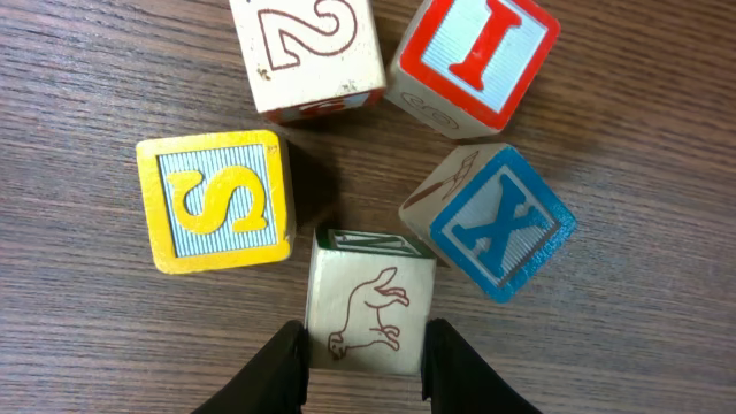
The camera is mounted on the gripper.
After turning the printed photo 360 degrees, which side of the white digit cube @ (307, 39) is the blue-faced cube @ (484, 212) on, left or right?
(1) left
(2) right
2
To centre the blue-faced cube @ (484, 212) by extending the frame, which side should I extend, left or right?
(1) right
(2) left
1
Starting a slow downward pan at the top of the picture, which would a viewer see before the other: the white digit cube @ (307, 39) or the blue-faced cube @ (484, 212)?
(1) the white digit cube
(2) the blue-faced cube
1
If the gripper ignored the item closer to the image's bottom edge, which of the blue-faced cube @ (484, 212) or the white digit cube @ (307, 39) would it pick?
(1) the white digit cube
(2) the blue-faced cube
1
